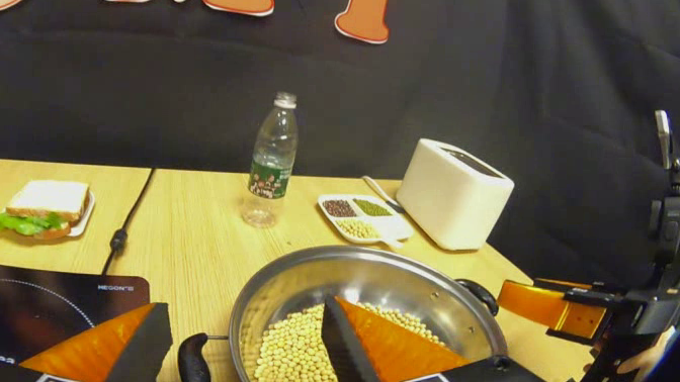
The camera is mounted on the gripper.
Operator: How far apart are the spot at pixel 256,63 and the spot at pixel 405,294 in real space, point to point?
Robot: Around 55.6 centimetres.
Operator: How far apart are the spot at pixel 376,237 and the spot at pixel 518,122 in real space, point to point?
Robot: Around 84.4 centimetres.
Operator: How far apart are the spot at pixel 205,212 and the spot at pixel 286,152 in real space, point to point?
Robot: Around 18.4 centimetres.
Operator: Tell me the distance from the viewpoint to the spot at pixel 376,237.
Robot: Around 55.9 centimetres.
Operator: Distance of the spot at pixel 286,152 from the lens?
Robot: Around 47.7 centimetres.
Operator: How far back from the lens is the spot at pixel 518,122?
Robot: Around 103.3 centimetres.
